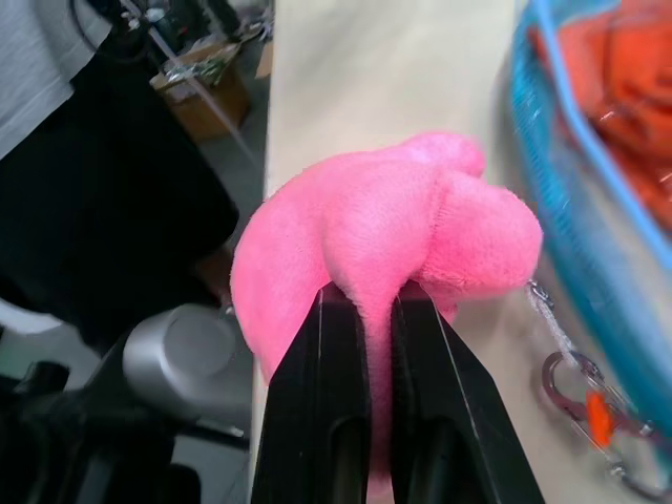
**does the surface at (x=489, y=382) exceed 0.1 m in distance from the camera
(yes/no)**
No

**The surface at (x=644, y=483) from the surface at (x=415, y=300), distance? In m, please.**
0.070

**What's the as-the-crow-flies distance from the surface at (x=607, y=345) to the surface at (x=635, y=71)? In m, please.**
0.099

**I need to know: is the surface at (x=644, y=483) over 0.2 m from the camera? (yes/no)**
No

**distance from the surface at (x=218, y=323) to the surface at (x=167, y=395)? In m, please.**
0.067

